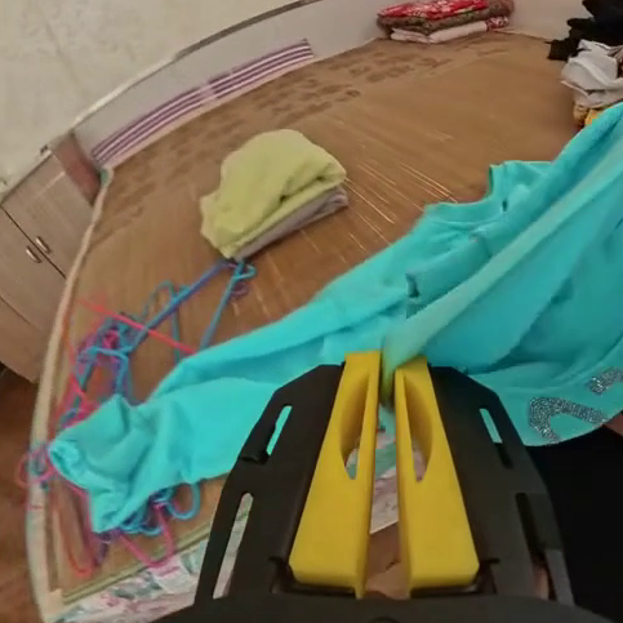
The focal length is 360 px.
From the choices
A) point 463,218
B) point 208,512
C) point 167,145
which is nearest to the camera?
point 208,512

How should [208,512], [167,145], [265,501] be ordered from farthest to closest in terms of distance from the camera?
[167,145]
[208,512]
[265,501]

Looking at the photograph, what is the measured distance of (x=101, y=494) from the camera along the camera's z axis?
0.35 metres

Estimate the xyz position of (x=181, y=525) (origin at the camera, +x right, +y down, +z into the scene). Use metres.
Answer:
(-0.162, 0.237, 0.367)

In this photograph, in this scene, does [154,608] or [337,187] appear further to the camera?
[337,187]

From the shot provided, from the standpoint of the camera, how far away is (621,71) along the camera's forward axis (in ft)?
1.59

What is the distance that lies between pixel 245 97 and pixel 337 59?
48.4cm

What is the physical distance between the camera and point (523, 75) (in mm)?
875

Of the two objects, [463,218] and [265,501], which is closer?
[265,501]

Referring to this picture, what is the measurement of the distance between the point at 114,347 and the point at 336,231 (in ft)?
1.44

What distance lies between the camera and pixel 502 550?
53 millimetres

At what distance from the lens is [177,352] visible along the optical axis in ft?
1.81

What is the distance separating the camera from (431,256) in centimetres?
44.2

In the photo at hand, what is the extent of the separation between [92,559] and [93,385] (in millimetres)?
289

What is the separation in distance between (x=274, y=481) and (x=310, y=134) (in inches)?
40.52

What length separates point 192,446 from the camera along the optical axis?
0.41m

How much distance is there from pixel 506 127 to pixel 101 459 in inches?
36.41

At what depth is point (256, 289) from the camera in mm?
577

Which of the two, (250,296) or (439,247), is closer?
(439,247)

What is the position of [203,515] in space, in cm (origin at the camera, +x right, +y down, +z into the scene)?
(-13.2, 22.2, 36.7)

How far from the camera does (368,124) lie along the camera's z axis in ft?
2.90

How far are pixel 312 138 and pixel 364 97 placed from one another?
0.986 ft

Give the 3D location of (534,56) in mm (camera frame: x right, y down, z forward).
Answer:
(748, -982, 996)
